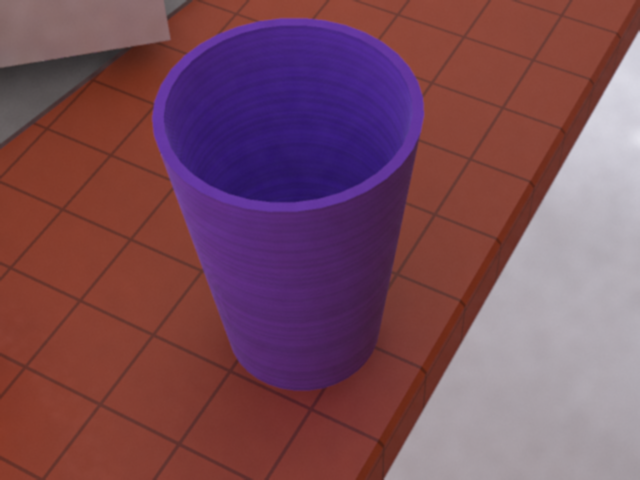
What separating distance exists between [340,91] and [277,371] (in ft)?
0.294

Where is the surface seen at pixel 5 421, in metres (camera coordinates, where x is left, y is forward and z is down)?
(0.100, 0.372, 0.058)

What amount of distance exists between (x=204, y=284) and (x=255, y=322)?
6.5 centimetres

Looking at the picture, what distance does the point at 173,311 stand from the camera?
0.397 meters

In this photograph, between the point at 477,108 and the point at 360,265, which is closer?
the point at 360,265

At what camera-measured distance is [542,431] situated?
1.326 metres

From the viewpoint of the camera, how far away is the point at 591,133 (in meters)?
1.612

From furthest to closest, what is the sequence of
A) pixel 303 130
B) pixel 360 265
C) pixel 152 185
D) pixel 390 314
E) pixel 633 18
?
pixel 633 18
pixel 152 185
pixel 390 314
pixel 303 130
pixel 360 265

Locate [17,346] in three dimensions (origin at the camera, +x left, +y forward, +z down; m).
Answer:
(0.101, 0.390, 0.035)

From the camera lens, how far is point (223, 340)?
1.275ft

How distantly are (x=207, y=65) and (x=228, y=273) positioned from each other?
5.9cm

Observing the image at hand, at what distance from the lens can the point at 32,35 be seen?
44.5 centimetres

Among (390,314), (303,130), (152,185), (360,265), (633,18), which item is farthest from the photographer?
(633,18)

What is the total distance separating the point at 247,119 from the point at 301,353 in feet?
0.238

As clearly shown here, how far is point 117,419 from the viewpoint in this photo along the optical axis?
371mm

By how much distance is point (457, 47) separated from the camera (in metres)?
0.474

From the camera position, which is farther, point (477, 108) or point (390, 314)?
point (477, 108)

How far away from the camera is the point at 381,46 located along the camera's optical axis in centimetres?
32.5

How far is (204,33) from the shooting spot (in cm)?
48.4

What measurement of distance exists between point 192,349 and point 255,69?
10.0 centimetres

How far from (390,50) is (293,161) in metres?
0.059

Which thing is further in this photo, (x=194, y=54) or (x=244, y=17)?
(x=244, y=17)

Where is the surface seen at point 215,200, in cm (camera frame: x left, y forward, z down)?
(2.6, 29.3, -1.0)
